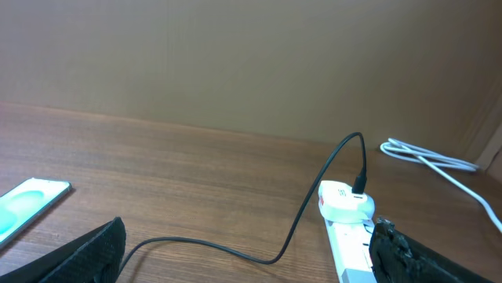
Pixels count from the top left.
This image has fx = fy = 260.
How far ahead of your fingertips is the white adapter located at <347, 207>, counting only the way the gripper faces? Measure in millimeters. 195 mm
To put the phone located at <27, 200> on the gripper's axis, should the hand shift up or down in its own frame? down
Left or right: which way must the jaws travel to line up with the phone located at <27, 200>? left
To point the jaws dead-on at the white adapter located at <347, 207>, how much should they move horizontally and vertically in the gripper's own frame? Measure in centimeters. 12.9 cm right, then 14.6 cm down
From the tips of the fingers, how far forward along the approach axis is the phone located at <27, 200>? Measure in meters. 0.200 m
